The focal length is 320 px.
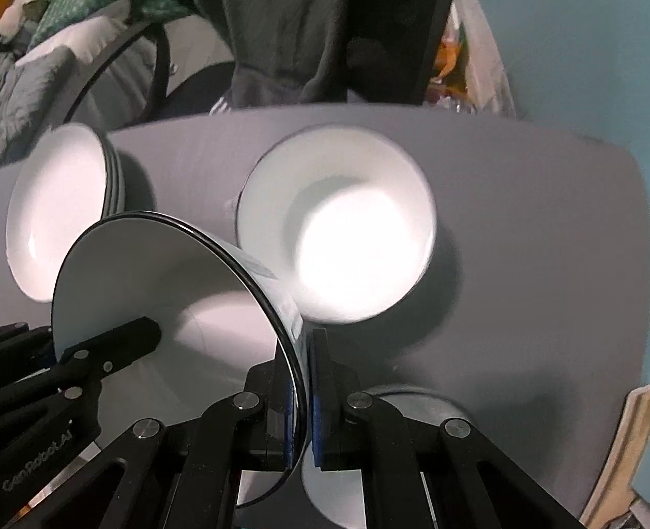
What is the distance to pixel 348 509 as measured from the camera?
161 mm

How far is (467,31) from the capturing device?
58.6 cm

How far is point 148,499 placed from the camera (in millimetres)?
46

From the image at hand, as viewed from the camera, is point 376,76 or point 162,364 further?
point 376,76

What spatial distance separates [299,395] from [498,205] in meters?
0.20

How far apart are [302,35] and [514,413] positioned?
434 millimetres

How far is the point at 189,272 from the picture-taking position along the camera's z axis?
0.430 ft

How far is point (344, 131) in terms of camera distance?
166 millimetres

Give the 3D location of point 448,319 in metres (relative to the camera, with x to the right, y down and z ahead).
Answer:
(0.085, 0.038, 0.207)

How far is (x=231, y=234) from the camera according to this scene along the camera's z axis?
0.753 ft

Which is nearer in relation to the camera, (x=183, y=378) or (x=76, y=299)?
(x=76, y=299)

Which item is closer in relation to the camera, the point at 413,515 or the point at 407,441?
the point at 413,515

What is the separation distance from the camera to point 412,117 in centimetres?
21.5

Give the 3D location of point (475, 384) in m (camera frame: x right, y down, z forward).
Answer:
(0.110, 0.086, 0.201)

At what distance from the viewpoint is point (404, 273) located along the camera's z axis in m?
0.17

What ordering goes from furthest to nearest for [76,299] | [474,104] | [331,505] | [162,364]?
1. [474,104]
2. [331,505]
3. [162,364]
4. [76,299]

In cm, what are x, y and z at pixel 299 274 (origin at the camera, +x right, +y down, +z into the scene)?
(-1.7, 0.7, 20.8)

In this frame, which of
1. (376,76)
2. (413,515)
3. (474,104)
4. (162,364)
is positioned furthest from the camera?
(474,104)

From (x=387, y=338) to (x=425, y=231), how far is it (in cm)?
8.7

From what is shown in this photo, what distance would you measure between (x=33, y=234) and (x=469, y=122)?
0.43 meters

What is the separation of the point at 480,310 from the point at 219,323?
6.74 inches

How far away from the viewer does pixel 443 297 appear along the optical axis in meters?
0.21

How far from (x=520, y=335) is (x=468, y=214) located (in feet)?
0.32
